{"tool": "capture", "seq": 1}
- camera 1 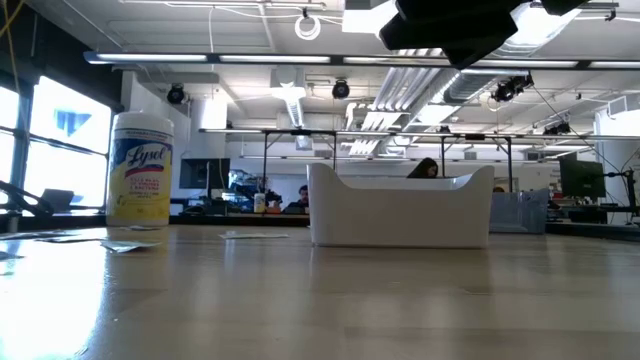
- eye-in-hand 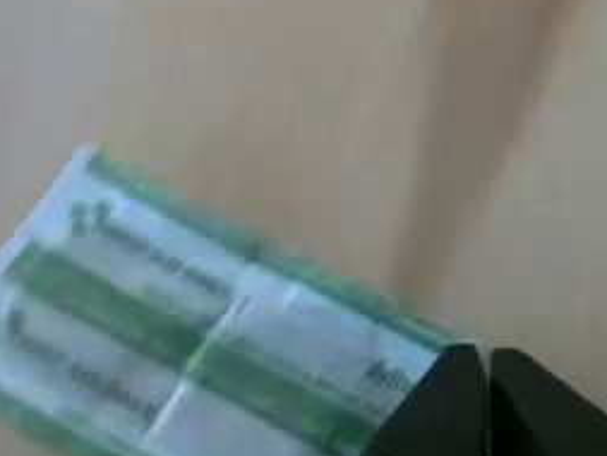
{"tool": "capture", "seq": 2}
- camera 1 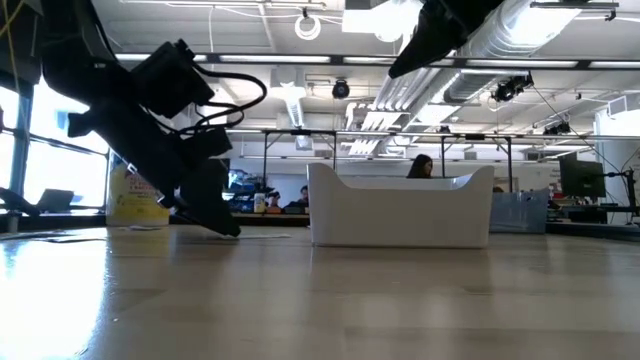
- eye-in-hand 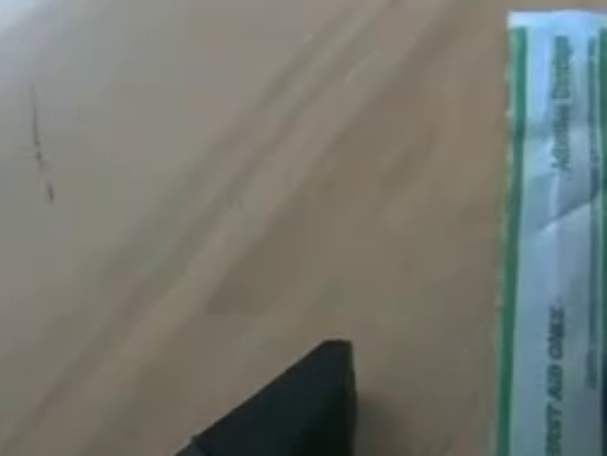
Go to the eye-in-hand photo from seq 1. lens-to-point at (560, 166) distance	12.0 cm
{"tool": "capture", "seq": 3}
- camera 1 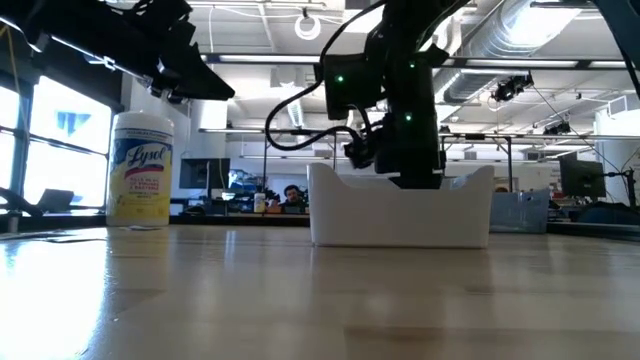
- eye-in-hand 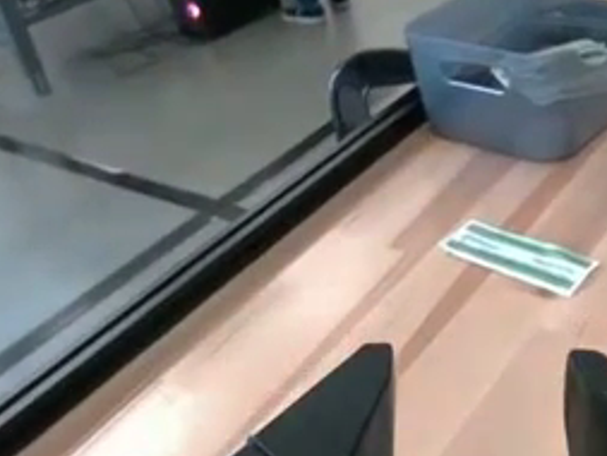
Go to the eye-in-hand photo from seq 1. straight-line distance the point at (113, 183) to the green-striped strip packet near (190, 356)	3.1 cm
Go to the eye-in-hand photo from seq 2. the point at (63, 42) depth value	13.9 cm
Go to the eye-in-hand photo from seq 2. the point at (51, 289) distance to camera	11.8 cm
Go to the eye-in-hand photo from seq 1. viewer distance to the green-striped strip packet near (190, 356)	12.0 cm
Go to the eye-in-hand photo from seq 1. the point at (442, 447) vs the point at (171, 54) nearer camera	the point at (442, 447)
